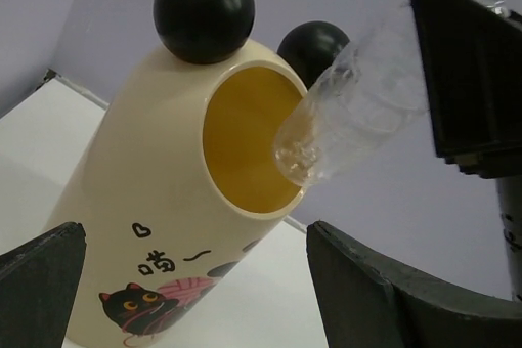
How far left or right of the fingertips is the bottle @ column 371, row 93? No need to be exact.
right 9 centimetres
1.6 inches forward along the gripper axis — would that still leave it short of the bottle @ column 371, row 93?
yep
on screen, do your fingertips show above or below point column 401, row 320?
above
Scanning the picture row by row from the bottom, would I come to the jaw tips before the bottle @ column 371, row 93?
yep
